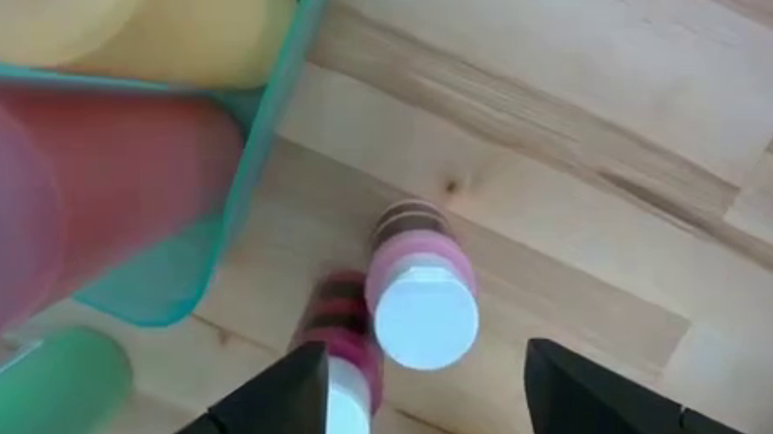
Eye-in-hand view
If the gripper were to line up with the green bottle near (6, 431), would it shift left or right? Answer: Relative to the end effector, the green bottle near (6, 431) falls on the left.
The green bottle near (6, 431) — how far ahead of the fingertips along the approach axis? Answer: Along the tool axis, the green bottle near (6, 431) sits beyond the tool tip by 5.6 cm.
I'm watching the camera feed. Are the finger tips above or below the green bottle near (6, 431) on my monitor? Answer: The finger tips appear above the green bottle near (6, 431) in the frame.
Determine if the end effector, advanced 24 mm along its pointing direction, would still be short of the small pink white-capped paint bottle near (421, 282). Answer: Yes.
